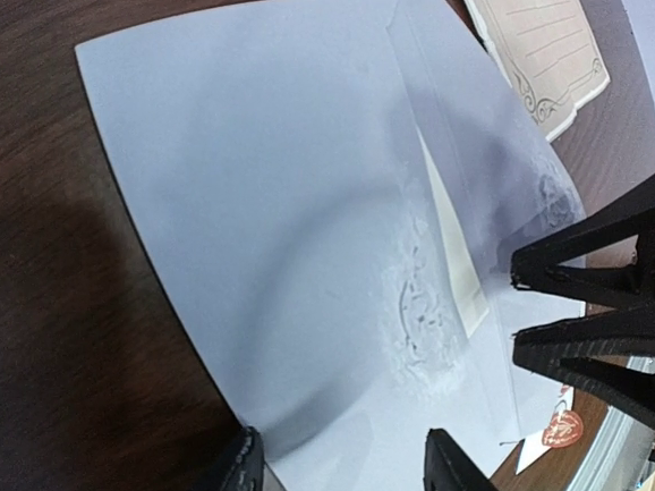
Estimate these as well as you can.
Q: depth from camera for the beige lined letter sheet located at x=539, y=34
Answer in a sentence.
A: The beige lined letter sheet located at x=539, y=34 is at a depth of 0.180 m.
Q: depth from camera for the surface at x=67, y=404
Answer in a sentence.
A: The surface at x=67, y=404 is at a depth of 0.072 m.
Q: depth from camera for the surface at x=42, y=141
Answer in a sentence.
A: The surface at x=42, y=141 is at a depth of 0.069 m.
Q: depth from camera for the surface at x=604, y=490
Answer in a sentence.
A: The surface at x=604, y=490 is at a depth of 0.315 m.
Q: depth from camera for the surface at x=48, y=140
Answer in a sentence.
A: The surface at x=48, y=140 is at a depth of 0.070 m.
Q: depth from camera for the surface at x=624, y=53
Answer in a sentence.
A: The surface at x=624, y=53 is at a depth of 0.314 m.
